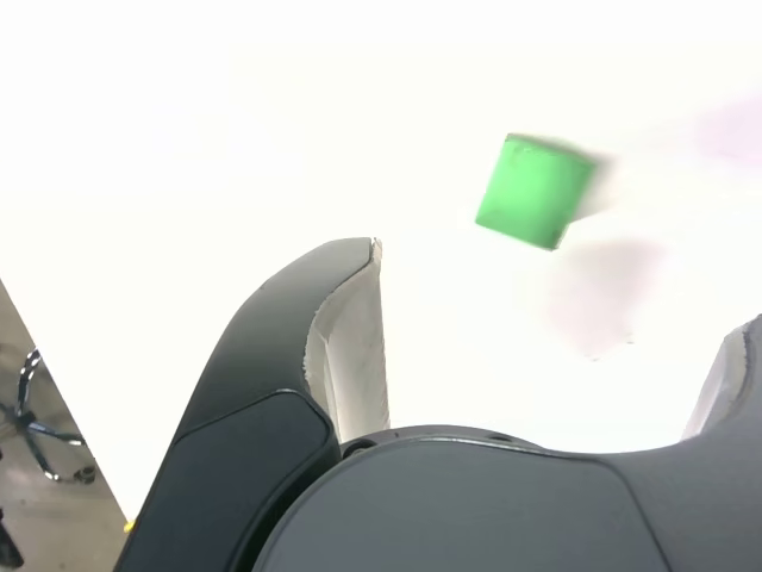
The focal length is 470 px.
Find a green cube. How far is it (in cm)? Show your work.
Position in the image: (538, 184)
Opposite edges: (493, 175), (576, 206)
Size in the image = sqrt((576 - 493)^2 + (206 - 175)^2) = 89 px
True size ≈ 3.9 cm
Depth = focal length * true size / size in the image = 470 * 3.9 / 89 = 20.6 cm
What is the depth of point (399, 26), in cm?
22.3
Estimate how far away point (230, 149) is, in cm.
27.2
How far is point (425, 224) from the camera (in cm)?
26.1
